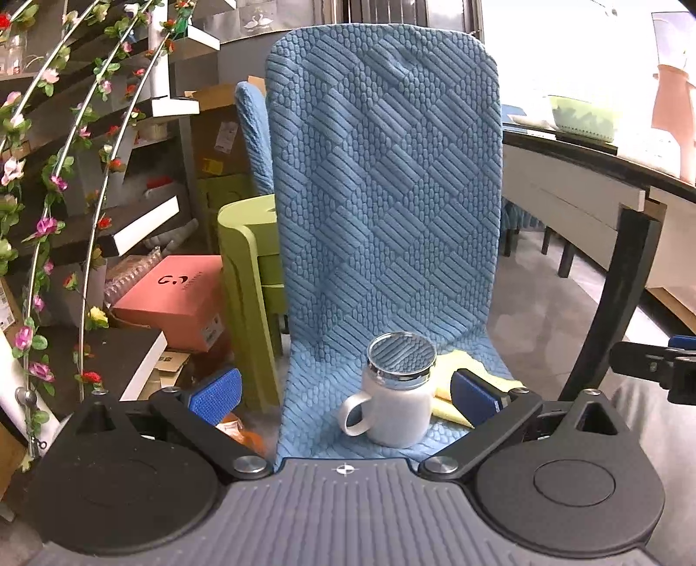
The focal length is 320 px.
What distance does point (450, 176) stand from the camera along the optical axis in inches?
16.89

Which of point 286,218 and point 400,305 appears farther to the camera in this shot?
point 400,305

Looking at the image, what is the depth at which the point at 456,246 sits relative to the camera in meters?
0.468

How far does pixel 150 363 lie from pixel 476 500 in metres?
0.575

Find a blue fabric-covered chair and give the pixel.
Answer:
(382, 182)

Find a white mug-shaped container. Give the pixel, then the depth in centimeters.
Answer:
[393,402], 31.5 centimeters

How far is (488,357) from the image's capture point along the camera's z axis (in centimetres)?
48.1

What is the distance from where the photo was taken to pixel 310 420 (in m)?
0.395

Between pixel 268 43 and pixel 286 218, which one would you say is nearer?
pixel 286 218

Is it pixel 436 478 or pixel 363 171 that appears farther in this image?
pixel 363 171

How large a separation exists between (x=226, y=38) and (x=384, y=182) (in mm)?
1299

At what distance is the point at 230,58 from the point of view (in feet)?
3.670

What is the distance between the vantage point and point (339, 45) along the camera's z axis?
1.147 feet

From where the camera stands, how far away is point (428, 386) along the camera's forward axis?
12.59 inches

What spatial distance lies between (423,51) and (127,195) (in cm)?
181.5

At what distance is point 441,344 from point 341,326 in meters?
0.161

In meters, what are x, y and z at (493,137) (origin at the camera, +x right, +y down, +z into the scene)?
(0.214, -0.222, 0.399)

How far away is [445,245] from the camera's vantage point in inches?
18.39

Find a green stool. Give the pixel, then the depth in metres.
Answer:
(252, 279), 0.597 metres

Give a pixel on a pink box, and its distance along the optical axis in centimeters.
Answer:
(173,301), 73.5 centimeters

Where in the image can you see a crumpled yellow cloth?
(445, 370)

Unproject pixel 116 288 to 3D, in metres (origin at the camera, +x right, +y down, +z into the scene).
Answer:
(-0.658, -0.007, 0.768)
